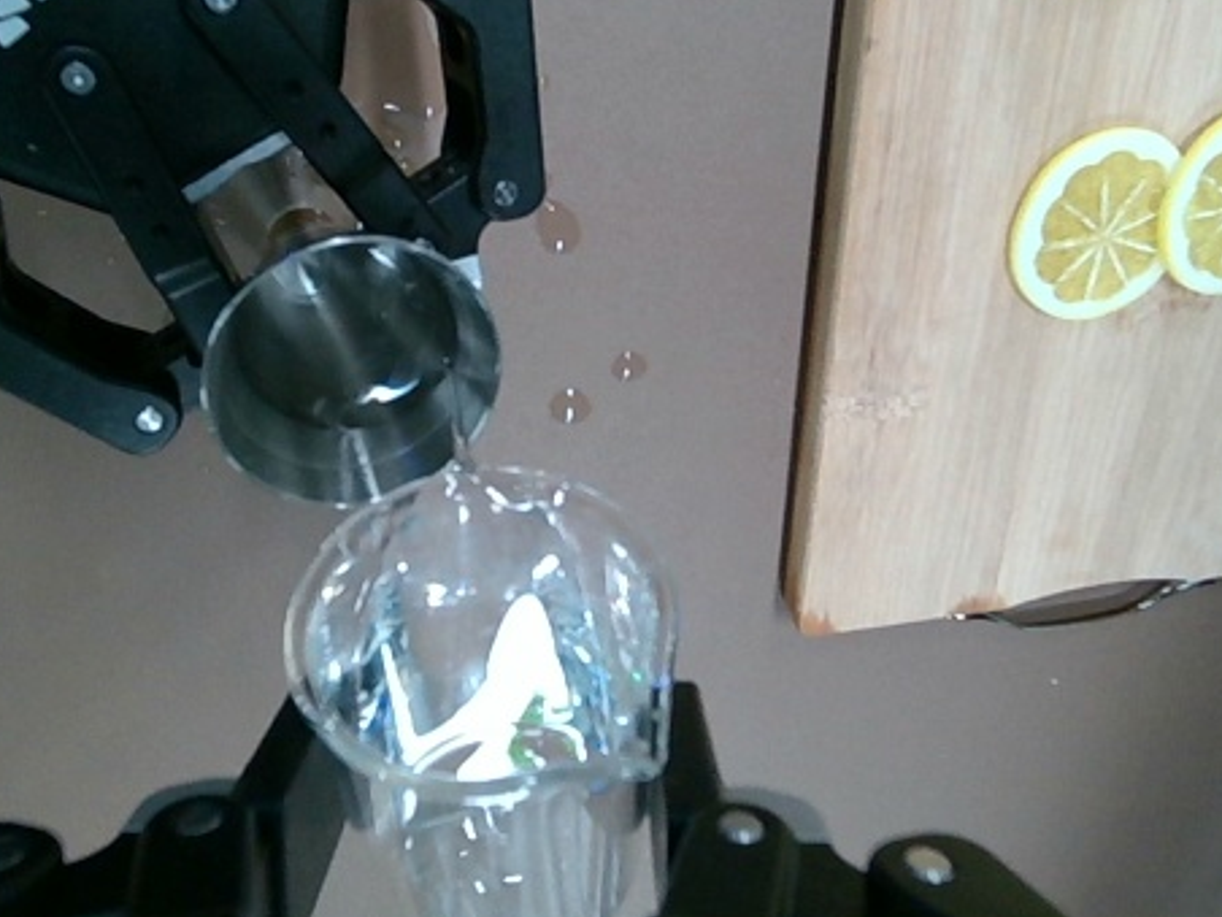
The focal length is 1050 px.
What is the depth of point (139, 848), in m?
0.111
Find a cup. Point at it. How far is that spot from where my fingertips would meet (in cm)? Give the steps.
Where the fingertips would meet: pixel (502, 737), depth ≈ 16.4 cm
Cup: pixel (485, 623), depth ≈ 14.2 cm
Ahead = object depth − fingertip depth = 14.2 − 16.4 = -2.2 cm
Right of the fingertips ≈ -0.1 cm
Down from the fingertips ≈ -2.3 cm
Total distance = √(ahead² + right² + down²) = √((-2.2)² + (-0.1)² + (-2.3)²) = 3.2 cm
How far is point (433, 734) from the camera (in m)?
0.134
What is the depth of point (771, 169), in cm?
30.2
